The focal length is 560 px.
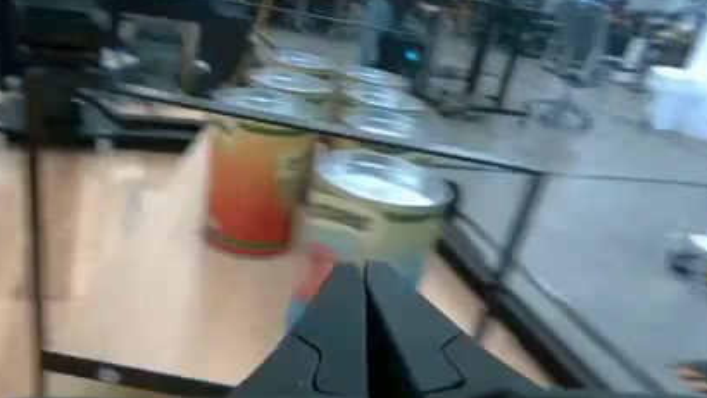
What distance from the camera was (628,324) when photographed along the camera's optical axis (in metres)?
2.279

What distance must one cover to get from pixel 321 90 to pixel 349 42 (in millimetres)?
4329

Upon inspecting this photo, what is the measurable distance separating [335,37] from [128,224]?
430.1 cm

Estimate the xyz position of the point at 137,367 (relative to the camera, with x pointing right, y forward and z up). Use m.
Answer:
(-0.107, 0.265, -0.083)

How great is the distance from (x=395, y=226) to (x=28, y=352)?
233 millimetres

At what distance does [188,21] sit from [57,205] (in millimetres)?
650

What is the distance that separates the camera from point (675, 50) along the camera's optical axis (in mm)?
4834

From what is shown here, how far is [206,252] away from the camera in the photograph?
37.3cm

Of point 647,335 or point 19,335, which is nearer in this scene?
point 19,335

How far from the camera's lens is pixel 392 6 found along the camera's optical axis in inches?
183.07

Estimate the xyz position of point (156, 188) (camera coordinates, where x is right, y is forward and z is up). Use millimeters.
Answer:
(-200, 545, 11)

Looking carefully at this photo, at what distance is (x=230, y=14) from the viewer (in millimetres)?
1040

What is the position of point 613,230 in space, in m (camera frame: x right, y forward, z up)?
(1.406, 3.172, -0.168)

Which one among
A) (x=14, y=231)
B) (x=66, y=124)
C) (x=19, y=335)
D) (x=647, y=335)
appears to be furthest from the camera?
(x=647, y=335)

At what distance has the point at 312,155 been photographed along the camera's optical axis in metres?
0.374

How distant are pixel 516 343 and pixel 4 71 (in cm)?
96.5

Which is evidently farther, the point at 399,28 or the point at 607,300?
the point at 399,28

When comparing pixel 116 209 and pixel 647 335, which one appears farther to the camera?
pixel 647 335

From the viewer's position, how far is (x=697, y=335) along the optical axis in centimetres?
232.4

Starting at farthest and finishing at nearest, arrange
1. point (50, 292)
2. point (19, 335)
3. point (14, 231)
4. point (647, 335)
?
point (647, 335)
point (14, 231)
point (50, 292)
point (19, 335)

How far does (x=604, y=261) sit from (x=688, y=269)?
1.491 feet

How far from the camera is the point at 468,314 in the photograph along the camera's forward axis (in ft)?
1.525

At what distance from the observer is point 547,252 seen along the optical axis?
275.9 cm
